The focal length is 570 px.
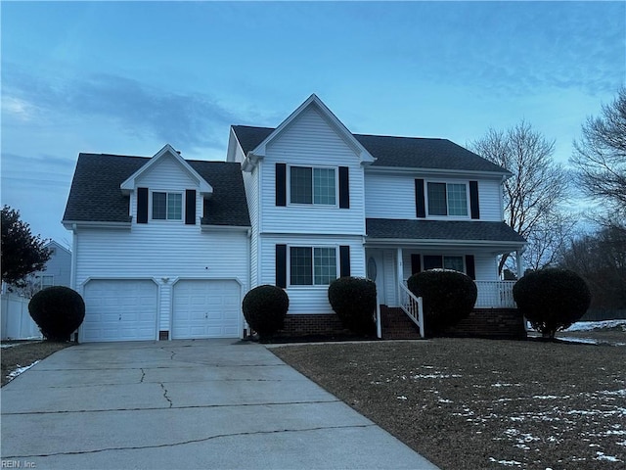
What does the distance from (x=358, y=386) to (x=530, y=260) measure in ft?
114

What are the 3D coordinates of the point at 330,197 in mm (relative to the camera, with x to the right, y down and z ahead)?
(591, -1299, 19688)

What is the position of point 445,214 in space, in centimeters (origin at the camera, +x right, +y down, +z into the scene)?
(510, -77, 2197)

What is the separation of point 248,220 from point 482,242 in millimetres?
8434

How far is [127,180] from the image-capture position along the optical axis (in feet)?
63.4

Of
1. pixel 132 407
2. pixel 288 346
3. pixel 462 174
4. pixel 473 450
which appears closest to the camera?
pixel 473 450

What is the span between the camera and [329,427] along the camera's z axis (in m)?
6.98

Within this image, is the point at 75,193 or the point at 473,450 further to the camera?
the point at 75,193

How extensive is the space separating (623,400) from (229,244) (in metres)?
14.4

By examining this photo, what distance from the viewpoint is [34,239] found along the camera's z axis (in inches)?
948

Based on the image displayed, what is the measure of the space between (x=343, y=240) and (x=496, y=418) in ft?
41.7

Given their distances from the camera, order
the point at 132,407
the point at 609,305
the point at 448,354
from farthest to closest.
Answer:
the point at 609,305 → the point at 448,354 → the point at 132,407

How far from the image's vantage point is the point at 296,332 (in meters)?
18.6

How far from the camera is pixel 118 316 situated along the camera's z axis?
18.9 m

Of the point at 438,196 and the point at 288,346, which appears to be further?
the point at 438,196

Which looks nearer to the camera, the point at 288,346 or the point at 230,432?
the point at 230,432

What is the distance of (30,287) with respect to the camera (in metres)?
43.2

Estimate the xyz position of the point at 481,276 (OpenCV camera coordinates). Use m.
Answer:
(6.46, 1.59, 21.86)

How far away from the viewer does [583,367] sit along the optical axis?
11.1 m

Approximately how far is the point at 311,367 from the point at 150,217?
10.1 metres

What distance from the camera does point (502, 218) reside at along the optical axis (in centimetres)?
2256

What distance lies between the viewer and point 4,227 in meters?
23.1

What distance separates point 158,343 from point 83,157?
8.80 metres
